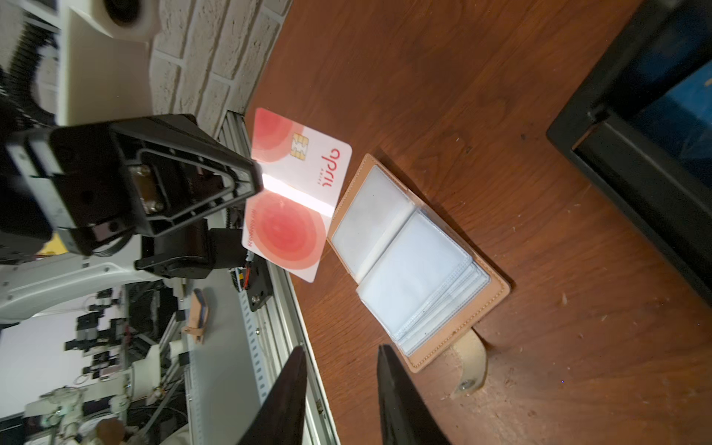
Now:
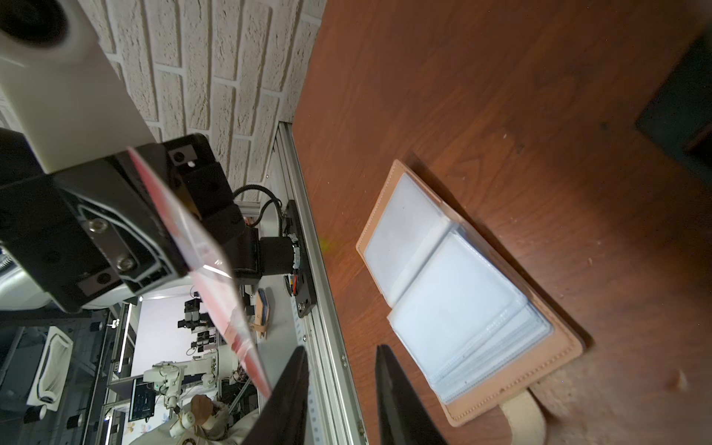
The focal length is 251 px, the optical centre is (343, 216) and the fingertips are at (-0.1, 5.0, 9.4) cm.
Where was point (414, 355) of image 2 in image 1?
[381, 319]
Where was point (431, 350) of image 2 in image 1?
[395, 311]
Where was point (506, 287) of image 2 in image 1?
[458, 251]
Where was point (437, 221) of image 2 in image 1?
[404, 204]
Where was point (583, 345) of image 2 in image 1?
[510, 287]
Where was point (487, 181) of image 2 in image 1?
[443, 174]
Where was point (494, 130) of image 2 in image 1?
[449, 134]
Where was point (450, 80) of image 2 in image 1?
[414, 92]
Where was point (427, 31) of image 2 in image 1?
[396, 49]
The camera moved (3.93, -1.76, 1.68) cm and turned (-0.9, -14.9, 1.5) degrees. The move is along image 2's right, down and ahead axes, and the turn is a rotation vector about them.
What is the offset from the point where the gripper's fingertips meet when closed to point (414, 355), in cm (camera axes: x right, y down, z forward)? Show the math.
Same point in image 1: (381, 319)
Lens distortion: small
Without the rotation = (381, 319) rotated by (0.9, 14.9, -1.5) degrees = (455, 320)
Shift in x = 455 - 414 = 41 px
Pixels from centre = 455 - 343 = 112 px
Depth = (focal length · move right - pixels from centre · move ahead) / shift = (251 · 3.93 - 112 · 1.68) / 41 = (986.43 - 188.16) / 41 = 798.27 / 41 = 19.5 cm
Right of the camera ≈ 5.6 cm
Down from the camera ≈ 10.1 cm
Offset = (right, down, depth) - fingertips = (5.6, 10.1, 19.5) - (-0.1, 5.0, 9.4) = (5.7, 5.1, 10.1) cm
Between the fingers? no
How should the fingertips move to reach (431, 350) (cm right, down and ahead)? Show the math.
Same point in image 1: (395, 311)
Lens distortion: small
Without the rotation = (395, 311) rotated by (0.9, 14.9, -1.5) degrees = (471, 313)
Shift in x = 471 - 431 = 40 px
Pixels from centre = 471 - 343 = 128 px
Depth = (focal length · move right - pixels from centre · move ahead) / shift = (251 · 3.93 - 128 · 1.68) / 40 = (986.43 - 215.04) / 40 = 771.39 / 40 = 19.3 cm
Right of the camera ≈ 6.8 cm
Down from the camera ≈ 9.7 cm
Offset = (right, down, depth) - fingertips = (6.8, 9.7, 19.3) - (-0.1, 5.0, 9.4) = (6.9, 4.7, 9.9) cm
Between the fingers? no
